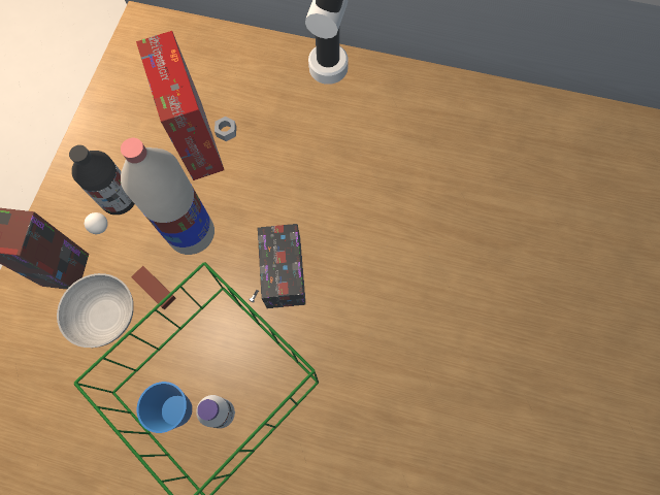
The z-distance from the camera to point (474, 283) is 999 millimetres.
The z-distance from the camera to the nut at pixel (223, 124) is 1105 millimetres.
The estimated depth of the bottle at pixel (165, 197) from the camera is 811 millimetres.
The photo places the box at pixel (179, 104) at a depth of 891 millimetres.
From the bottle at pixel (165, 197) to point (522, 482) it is 700 millimetres.
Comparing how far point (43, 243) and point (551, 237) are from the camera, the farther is point (551, 237).
